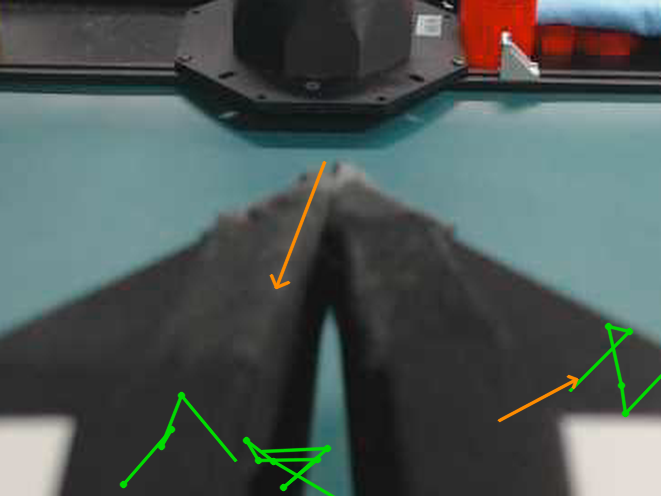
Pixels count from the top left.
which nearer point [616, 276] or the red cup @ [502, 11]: point [616, 276]
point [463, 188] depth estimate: 659 mm
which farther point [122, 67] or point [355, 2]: point [122, 67]
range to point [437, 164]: 680 mm
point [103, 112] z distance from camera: 721 mm
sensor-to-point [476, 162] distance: 684 mm
